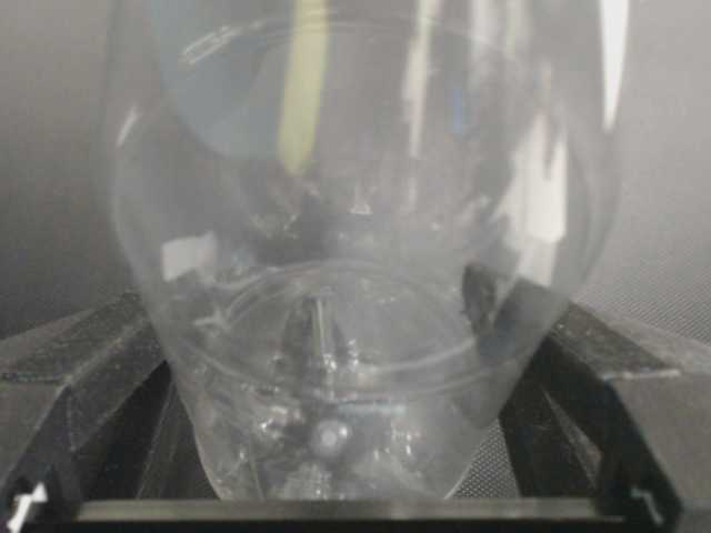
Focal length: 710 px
<question>What's the camera depth reading for pixel (679, 250)? Use a full sentence.</question>
<answer>From the viewpoint of this photo, pixel (679, 250) is 159 mm away.</answer>
<question>Camera distance of pixel (708, 78)? Use a full sentence.</question>
<answer>Relative to the camera, pixel (708, 78) sits at a depth of 173 mm.</answer>
<question>depth from camera for pixel (674, 198)
Use a full sentence.</question>
<answer>Pixel (674, 198) lies at roughly 163 mm from the camera.</answer>
<question>How far off is pixel (707, 189) from whoever took this picture? Use a full sentence.</question>
<answer>The photo places pixel (707, 189) at a depth of 163 mm.</answer>
<question>Compute the depth of pixel (707, 217) in camera coordinates. Use a full sentence.</question>
<answer>From the look of it, pixel (707, 217) is 160 mm from the camera.</answer>
<question>how far away is pixel (687, 173) from the camera in this shot
Use a full sentence.</question>
<answer>Pixel (687, 173) is at a depth of 165 mm.</answer>
<question>If I drew a straight line from pixel (687, 173) to pixel (679, 250), how long would it be? Use a full sentence.</question>
<answer>A string stretched from pixel (687, 173) to pixel (679, 250) would measure 20 mm.</answer>
<question>I want to know how far pixel (707, 217) is from pixel (707, 189). Use a full sentence.</question>
<answer>Measured in 3D, the distance from pixel (707, 217) to pixel (707, 189) is 7 mm.</answer>
